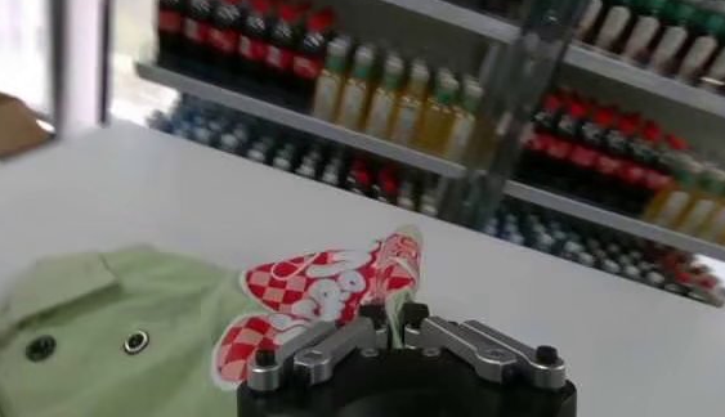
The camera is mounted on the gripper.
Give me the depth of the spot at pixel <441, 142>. 113.2 cm
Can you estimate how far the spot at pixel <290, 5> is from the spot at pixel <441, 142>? 55.1 cm
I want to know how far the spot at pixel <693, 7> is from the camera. 100.3 cm
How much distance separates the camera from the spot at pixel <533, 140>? 110.8 cm
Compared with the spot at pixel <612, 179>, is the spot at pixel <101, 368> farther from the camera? no
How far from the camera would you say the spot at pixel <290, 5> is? 114.9 cm
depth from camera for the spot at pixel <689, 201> 114.9 cm
